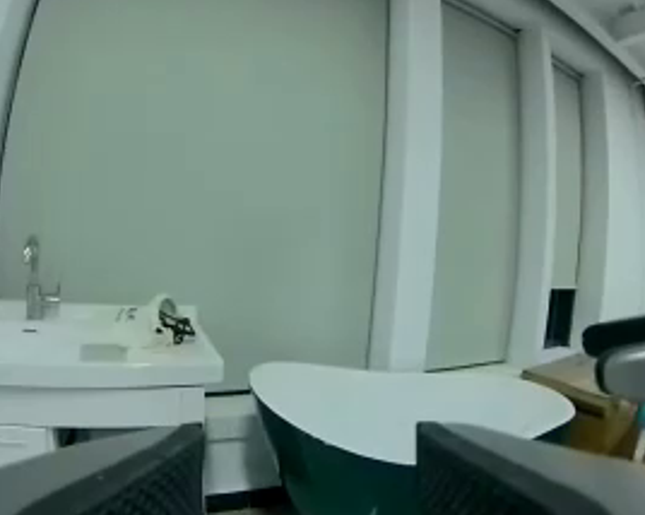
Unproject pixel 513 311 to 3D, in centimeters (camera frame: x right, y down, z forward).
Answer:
(118.7, 34.1, 209.8)

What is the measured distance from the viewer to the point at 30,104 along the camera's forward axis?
1.06m

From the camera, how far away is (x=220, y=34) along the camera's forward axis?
52.59 inches

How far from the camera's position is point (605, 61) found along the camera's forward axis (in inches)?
89.60

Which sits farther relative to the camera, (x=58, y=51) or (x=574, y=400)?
(x=574, y=400)

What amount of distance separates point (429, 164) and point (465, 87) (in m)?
0.69

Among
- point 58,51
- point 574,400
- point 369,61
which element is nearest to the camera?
point 58,51

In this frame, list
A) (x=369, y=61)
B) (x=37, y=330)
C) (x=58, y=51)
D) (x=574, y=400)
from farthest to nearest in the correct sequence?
(x=369, y=61) → (x=574, y=400) → (x=58, y=51) → (x=37, y=330)

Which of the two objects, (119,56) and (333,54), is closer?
(119,56)

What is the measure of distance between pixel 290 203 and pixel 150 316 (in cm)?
76.9

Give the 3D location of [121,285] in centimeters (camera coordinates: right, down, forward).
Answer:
(-74.3, 10.5, 124.3)

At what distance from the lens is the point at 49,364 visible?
2.047 feet

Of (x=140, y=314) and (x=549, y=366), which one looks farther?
(x=549, y=366)

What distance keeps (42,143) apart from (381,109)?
1458 mm

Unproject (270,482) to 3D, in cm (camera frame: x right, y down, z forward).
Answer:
(-21.0, 92.3, 134.8)

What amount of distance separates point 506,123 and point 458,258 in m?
0.94

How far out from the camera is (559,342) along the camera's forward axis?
7.900 ft

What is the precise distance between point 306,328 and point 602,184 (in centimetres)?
244.3

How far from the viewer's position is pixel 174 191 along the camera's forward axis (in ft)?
4.29

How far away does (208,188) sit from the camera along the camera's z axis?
4.456 feet

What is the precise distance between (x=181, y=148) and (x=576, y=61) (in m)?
2.85

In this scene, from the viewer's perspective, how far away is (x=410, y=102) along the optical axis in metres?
1.54

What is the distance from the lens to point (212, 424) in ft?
4.09
